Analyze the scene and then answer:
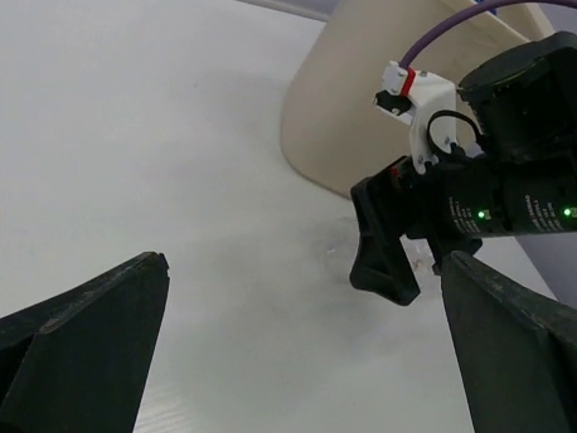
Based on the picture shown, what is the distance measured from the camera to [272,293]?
1.476 feet

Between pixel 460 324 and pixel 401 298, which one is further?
pixel 401 298

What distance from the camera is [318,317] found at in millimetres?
460

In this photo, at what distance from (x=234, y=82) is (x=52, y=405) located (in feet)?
1.811

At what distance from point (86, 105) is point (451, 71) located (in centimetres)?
34.1

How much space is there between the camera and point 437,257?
1.180 ft

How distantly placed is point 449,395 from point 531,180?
10.82 inches

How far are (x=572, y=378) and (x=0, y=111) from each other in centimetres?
46.3

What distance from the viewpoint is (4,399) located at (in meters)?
0.078

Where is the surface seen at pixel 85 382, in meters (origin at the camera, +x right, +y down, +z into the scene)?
(-0.041, 0.034, 0.103)

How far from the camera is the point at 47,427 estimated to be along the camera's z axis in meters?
0.090

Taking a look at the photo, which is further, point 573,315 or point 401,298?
point 401,298

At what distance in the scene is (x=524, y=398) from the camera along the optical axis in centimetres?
8.9

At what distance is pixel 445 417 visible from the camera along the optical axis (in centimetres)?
46.4

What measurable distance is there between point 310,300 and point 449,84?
232 millimetres

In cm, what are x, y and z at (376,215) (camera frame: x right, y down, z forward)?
(6.2, 0.0, 34.6)

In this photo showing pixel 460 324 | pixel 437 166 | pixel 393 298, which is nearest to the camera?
pixel 460 324

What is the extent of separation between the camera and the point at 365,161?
54.1cm

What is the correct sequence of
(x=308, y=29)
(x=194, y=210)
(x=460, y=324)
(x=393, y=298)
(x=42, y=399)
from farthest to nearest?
(x=308, y=29) → (x=194, y=210) → (x=393, y=298) → (x=460, y=324) → (x=42, y=399)

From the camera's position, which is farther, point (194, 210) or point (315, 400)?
point (194, 210)

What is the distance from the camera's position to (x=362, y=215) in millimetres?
363

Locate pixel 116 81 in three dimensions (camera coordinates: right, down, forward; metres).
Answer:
(-0.173, -0.137, 0.508)

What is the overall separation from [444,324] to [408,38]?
0.308 metres
